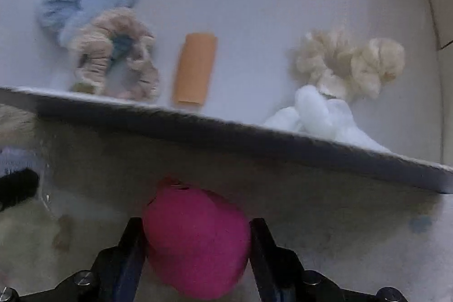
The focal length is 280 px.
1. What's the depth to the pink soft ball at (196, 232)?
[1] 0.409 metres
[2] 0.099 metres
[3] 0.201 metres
2
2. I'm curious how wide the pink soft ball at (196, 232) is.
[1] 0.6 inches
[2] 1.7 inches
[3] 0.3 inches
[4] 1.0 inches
2
